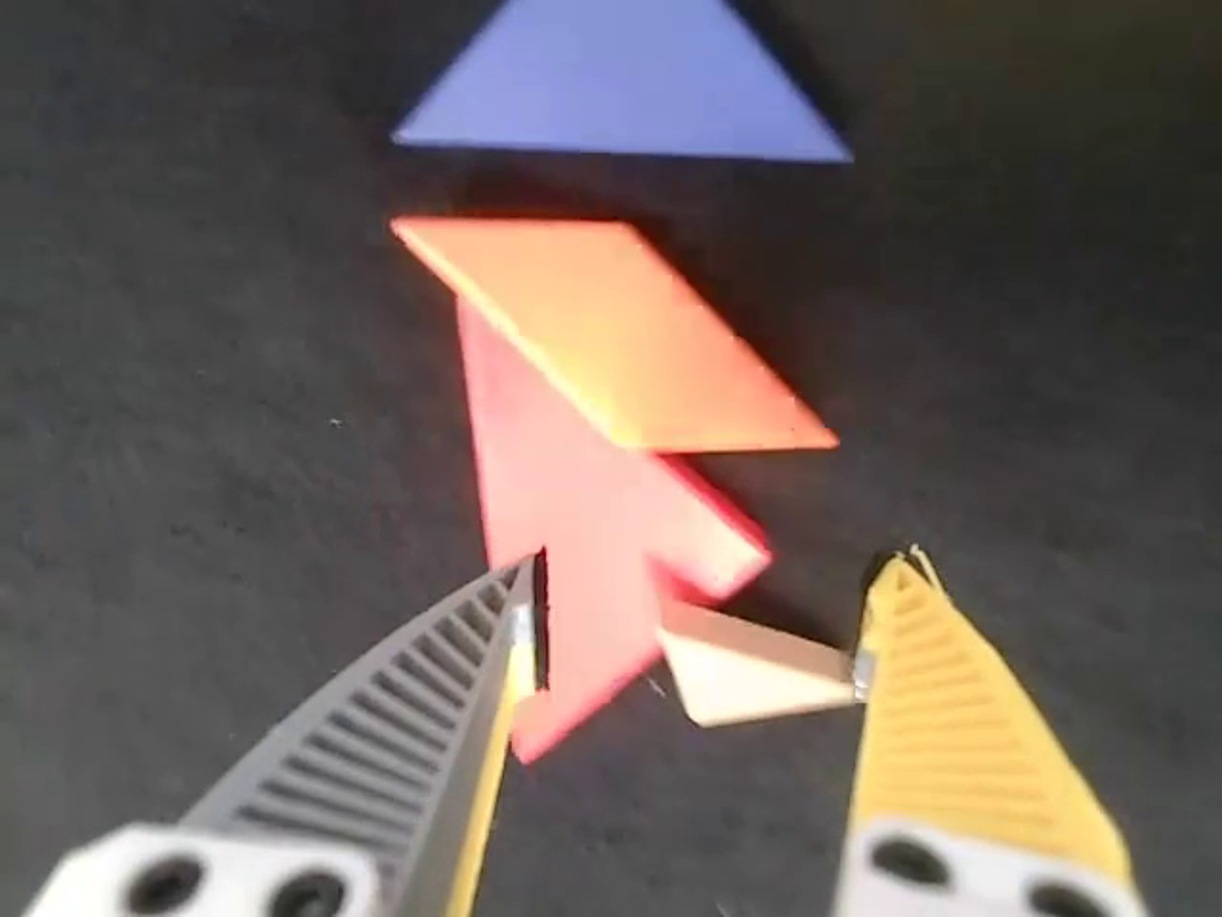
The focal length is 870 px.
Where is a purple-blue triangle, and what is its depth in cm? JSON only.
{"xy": [623, 79], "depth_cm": 12.5}
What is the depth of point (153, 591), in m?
0.171
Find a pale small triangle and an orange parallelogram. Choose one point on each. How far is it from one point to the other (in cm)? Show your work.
Pale small triangle: pixel (755, 669), depth ≈ 15.1 cm
Orange parallelogram: pixel (611, 335), depth ≈ 12.9 cm
Difference across the image ≈ 6.1 cm
Depth difference = 15.1 − 12.9 = 2.2 cm
Distance = √(difference across the image² + depth difference²) = √(6.1² + 2.2²) = 6.5 cm
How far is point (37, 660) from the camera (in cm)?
18.2
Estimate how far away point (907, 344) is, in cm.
13.5
